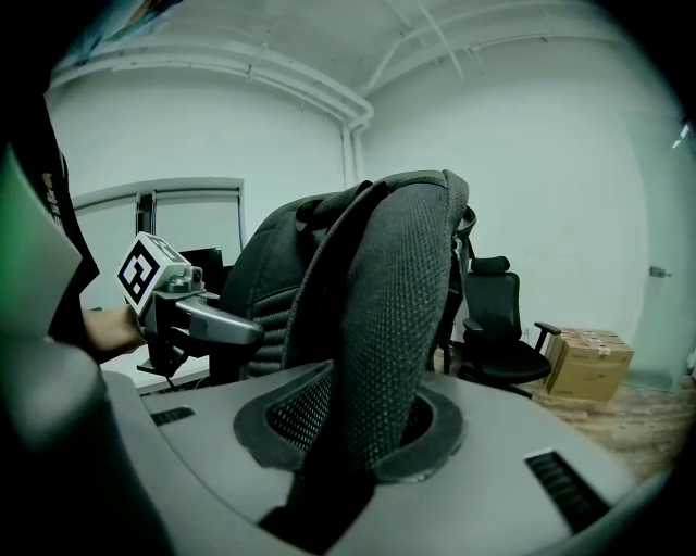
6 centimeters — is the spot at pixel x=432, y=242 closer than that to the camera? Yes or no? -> no
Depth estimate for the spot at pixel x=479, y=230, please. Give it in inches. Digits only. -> 53.4
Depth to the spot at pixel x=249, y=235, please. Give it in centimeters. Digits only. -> 134.8
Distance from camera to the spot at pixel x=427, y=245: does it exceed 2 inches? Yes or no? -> yes
